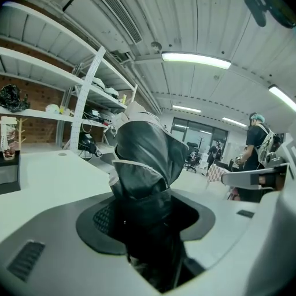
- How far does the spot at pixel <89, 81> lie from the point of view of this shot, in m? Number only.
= 0.728
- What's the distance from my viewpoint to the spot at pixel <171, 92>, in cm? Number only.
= 301.9
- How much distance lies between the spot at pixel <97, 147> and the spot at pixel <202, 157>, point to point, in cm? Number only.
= 479.0
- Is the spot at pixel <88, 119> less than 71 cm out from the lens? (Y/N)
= N
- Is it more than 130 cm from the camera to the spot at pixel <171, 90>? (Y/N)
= Y
